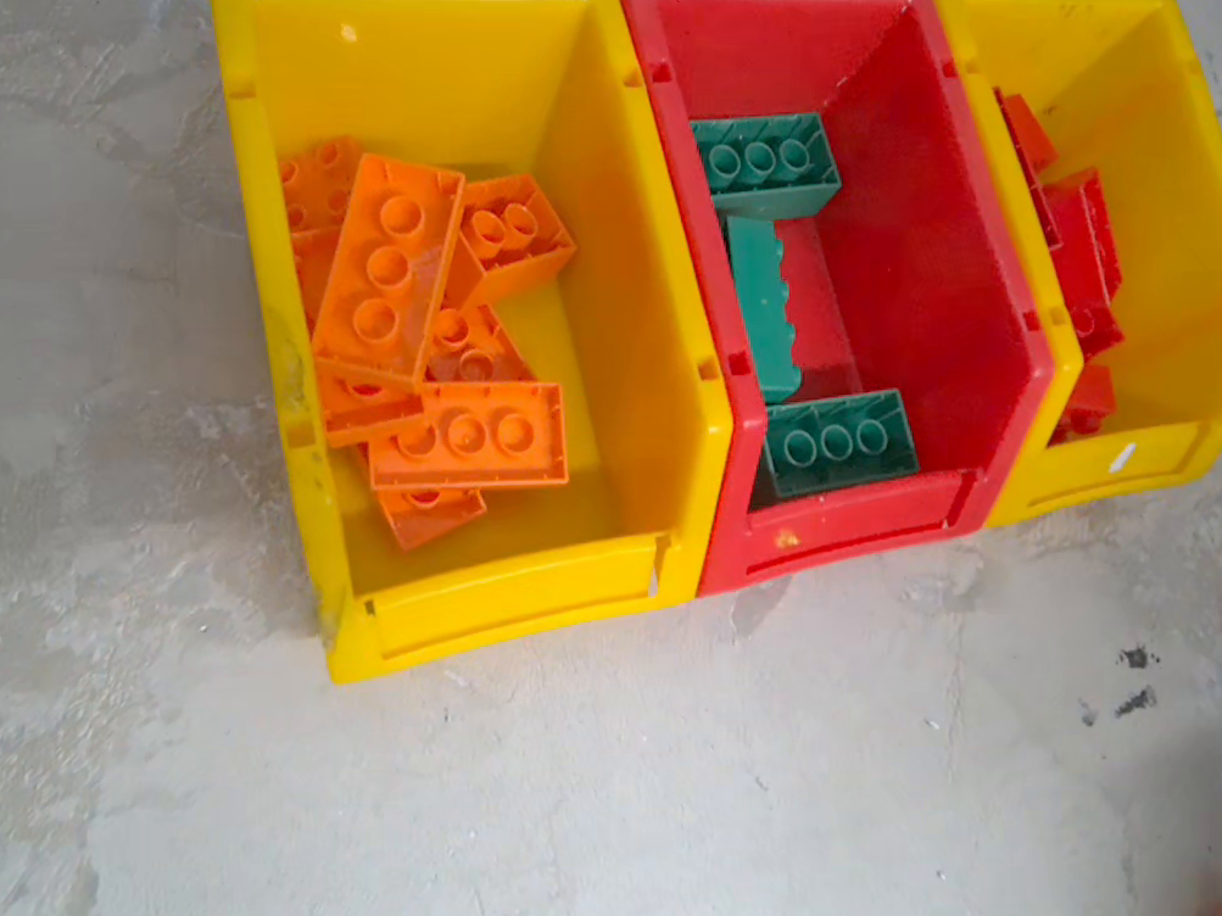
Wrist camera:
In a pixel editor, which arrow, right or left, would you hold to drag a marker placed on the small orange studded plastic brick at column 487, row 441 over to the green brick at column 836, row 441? right
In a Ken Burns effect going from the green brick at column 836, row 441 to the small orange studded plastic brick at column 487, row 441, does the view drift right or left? left
